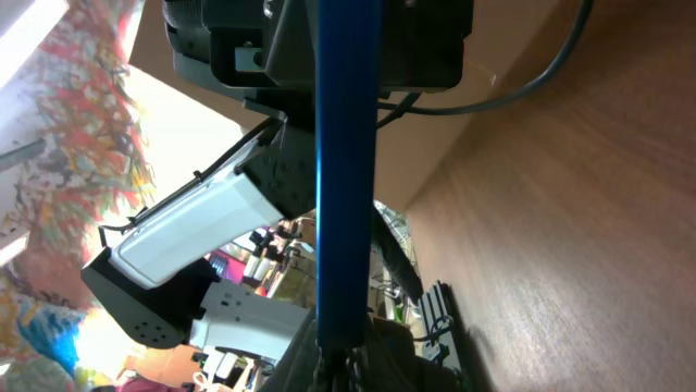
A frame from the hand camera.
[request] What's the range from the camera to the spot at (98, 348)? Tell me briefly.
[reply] Somewhere near 3.32m.
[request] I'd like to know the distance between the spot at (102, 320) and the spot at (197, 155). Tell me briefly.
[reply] About 1.95m.
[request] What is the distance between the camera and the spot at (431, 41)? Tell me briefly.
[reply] It's 0.13m away.
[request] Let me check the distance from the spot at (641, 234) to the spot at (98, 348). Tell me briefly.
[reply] They're about 4.22m apart.
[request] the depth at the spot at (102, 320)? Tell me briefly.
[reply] Roughly 3.21m.
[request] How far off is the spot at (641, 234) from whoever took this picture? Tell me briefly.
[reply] It's about 0.36m away.
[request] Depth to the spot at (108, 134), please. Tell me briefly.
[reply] The spot at (108, 134) sits about 2.49m away.
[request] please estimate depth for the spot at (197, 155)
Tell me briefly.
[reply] 2.56m or so.
